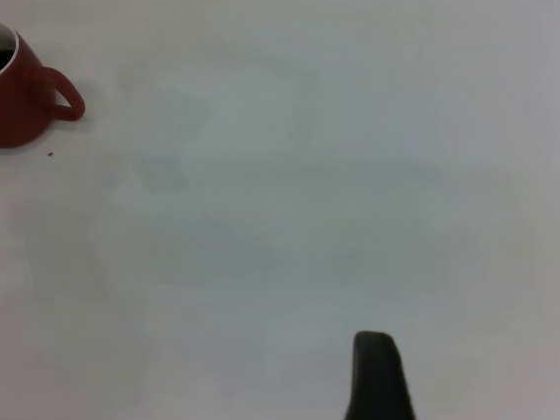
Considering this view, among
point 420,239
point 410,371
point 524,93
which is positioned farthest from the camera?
point 524,93

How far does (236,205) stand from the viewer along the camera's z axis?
554 mm

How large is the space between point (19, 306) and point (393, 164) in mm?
357

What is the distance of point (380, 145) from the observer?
58.6cm

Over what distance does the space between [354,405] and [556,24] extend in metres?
0.671

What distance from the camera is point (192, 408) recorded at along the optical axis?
47.0 centimetres

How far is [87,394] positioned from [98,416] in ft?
0.064

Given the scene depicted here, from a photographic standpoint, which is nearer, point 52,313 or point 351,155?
point 52,313

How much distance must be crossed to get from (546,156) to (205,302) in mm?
348

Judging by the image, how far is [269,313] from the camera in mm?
506

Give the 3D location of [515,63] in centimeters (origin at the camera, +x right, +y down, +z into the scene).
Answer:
(24.4, -15.2, 63.3)

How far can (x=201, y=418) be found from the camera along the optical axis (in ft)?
1.532

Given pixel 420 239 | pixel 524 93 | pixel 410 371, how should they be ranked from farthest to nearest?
pixel 524 93 > pixel 420 239 > pixel 410 371

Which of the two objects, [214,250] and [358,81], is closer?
[214,250]

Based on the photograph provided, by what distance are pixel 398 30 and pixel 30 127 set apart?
1.286 ft

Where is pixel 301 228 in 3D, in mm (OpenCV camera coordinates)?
(20, 17, 543)

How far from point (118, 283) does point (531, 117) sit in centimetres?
42.4

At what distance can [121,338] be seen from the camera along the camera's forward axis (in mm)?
496

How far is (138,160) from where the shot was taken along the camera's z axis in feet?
1.892

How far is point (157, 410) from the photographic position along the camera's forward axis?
0.470 meters

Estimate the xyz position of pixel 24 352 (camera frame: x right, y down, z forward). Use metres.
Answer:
(-0.207, 0.116, 0.491)

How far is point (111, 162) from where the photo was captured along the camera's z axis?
0.575 meters

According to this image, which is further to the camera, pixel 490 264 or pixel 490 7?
pixel 490 7
